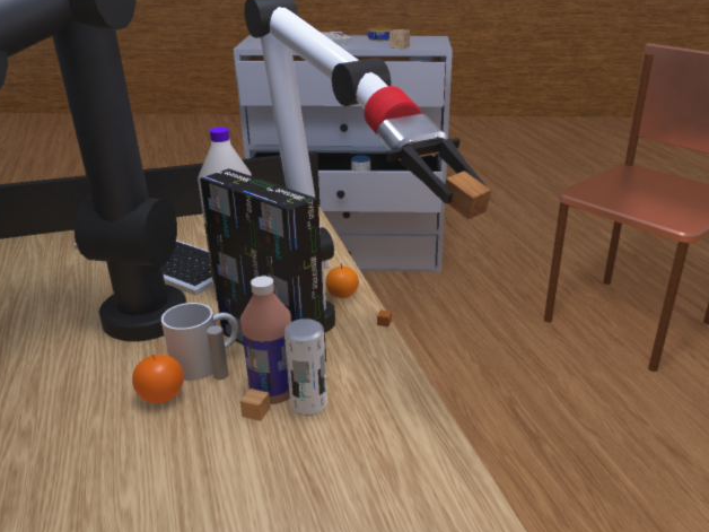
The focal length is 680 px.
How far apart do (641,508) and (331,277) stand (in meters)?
0.957

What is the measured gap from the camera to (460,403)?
6.235 feet

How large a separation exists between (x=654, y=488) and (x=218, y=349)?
1.174 m

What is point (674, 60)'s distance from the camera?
205.6 cm

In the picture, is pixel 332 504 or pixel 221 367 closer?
pixel 332 504

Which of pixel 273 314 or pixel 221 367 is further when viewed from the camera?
pixel 221 367

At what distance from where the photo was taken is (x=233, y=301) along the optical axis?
1089 millimetres

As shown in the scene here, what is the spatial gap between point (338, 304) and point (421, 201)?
42.28 inches

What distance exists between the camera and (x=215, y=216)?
3.390ft

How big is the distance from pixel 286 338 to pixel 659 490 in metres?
1.162

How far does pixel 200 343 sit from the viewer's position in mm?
1018

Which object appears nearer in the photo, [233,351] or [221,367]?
[221,367]

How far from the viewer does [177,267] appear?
133.5cm

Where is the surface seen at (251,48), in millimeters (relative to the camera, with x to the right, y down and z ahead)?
(-339, -716, 2273)

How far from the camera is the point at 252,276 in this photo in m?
1.027

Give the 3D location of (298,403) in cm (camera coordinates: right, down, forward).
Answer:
(-7.9, 19.3, 95.1)

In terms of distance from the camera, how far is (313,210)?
0.946 m
